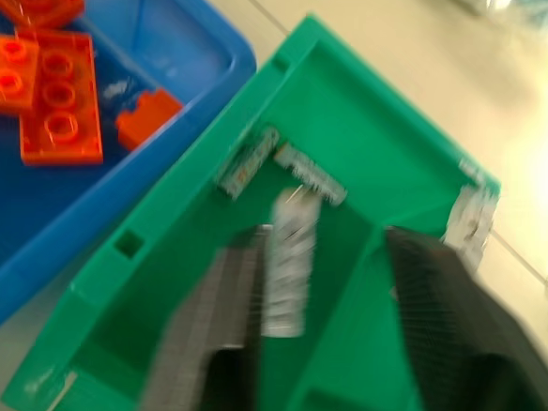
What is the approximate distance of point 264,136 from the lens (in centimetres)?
19.1

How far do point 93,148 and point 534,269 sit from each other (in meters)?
0.33

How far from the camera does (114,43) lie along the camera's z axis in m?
0.18

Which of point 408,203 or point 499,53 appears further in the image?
point 499,53

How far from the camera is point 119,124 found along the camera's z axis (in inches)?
6.41

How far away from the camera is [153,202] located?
0.10 meters

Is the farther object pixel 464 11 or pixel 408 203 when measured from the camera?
pixel 464 11

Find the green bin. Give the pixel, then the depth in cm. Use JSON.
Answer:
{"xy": [370, 184], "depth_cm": 19.8}

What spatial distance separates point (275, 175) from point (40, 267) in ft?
0.42

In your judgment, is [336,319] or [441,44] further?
[441,44]

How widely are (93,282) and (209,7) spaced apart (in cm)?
12.6

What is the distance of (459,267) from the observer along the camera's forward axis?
7.4 centimetres

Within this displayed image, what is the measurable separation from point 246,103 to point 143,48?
90 mm

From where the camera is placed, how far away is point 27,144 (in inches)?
5.82

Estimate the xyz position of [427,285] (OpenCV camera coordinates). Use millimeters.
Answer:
(30, 16, 71)

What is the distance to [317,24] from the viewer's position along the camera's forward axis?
149mm

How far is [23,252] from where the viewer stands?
9.8 centimetres

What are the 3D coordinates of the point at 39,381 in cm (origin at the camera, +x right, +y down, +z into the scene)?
(-5.8, 4.4, 9.0)
